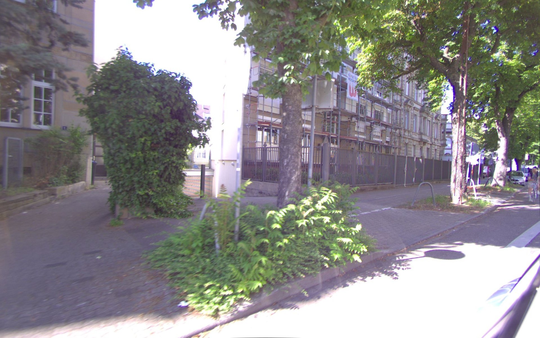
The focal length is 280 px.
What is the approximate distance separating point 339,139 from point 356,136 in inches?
106

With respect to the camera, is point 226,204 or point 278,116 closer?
point 226,204

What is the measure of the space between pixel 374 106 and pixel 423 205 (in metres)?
19.4

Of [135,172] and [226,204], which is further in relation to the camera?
[226,204]

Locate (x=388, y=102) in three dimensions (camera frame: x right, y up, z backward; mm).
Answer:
(12228, 6084, -28029)

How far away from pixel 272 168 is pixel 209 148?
57.2 feet

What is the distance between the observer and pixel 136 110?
225 inches

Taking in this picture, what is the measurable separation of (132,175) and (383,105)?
1108 inches

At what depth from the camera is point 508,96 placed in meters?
17.2

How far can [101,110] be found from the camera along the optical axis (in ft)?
18.4

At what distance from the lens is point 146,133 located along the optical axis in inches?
227

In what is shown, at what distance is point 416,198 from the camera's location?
11.7 metres

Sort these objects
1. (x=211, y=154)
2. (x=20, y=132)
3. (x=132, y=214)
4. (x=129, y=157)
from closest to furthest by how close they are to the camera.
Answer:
(x=129, y=157) → (x=132, y=214) → (x=20, y=132) → (x=211, y=154)

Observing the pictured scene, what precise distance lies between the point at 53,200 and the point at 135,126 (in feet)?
15.6

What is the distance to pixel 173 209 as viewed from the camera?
666 centimetres

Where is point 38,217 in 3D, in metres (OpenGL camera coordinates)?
(-4.85, -1.06, -5.94)

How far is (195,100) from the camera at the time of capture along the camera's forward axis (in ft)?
22.4

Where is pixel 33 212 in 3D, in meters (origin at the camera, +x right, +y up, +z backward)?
(-5.37, -1.03, -6.44)

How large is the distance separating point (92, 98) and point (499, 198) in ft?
59.2

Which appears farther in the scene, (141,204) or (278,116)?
(278,116)

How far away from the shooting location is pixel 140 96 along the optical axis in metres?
5.53

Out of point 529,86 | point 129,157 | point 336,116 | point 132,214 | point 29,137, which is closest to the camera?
point 129,157

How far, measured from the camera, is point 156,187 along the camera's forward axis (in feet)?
20.3
